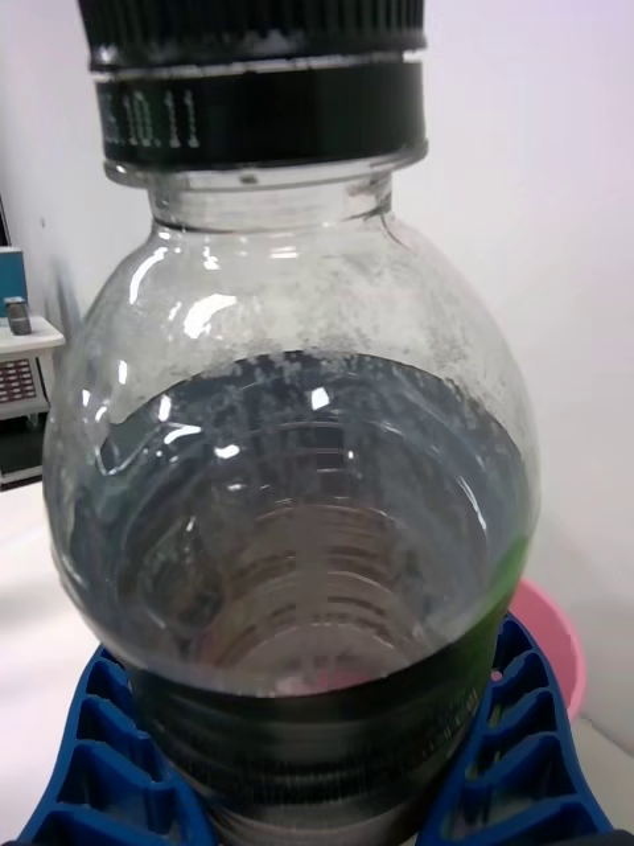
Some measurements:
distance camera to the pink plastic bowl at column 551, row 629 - 11.7 inches
